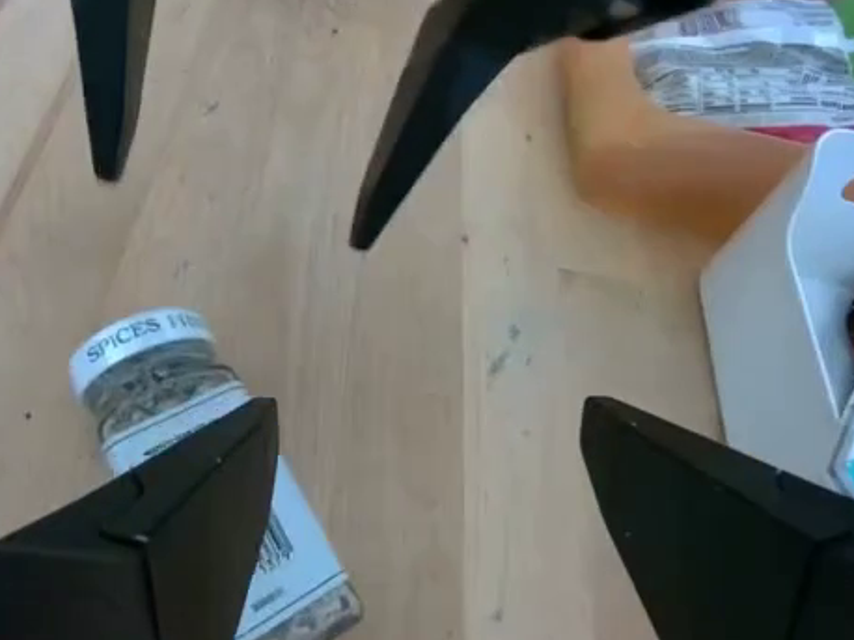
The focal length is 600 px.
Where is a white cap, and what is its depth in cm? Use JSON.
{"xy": [163, 325], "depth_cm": 18.1}
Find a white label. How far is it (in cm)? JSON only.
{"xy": [299, 571], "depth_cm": 15.4}
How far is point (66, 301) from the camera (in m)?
0.224
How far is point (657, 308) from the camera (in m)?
0.282
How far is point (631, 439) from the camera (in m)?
0.090
